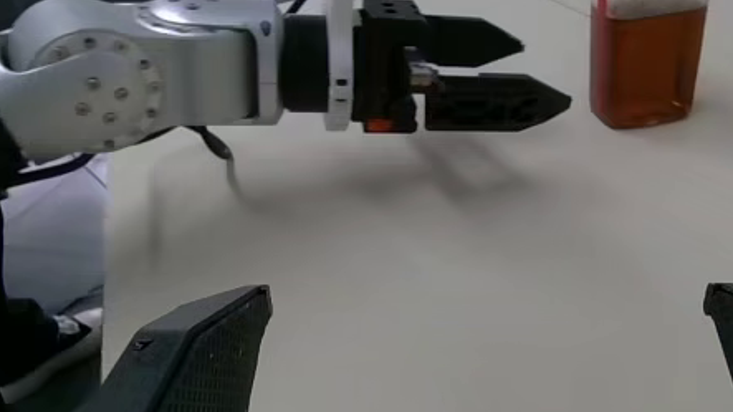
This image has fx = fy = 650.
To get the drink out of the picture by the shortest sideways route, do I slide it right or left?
right
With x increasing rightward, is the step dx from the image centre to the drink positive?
yes
